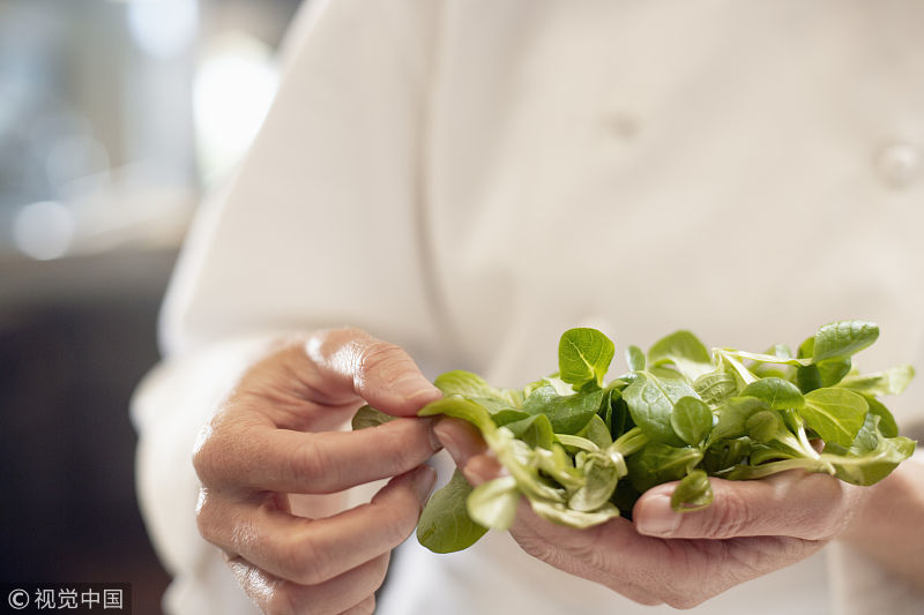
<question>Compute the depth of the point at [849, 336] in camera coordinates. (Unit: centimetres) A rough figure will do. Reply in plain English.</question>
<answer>Depth: 40 cm.</answer>
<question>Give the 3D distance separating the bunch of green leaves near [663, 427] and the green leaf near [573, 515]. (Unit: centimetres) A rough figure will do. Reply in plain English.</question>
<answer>Around 4 cm.</answer>
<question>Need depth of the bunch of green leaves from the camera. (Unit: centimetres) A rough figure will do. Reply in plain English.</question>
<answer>Estimated at 36 cm.</answer>
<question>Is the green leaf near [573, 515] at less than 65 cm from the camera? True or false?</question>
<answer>true</answer>
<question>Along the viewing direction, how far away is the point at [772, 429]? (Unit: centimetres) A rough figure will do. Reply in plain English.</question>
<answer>The point at [772, 429] sits about 37 cm away.</answer>
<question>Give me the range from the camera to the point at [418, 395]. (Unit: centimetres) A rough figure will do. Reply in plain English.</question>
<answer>About 39 cm from the camera.</answer>
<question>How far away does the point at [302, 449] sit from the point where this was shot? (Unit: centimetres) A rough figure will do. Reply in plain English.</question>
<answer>The point at [302, 449] sits about 39 cm away.</answer>
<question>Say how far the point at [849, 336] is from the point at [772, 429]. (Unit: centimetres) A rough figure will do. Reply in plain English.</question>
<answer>Estimated: 5 cm.</answer>
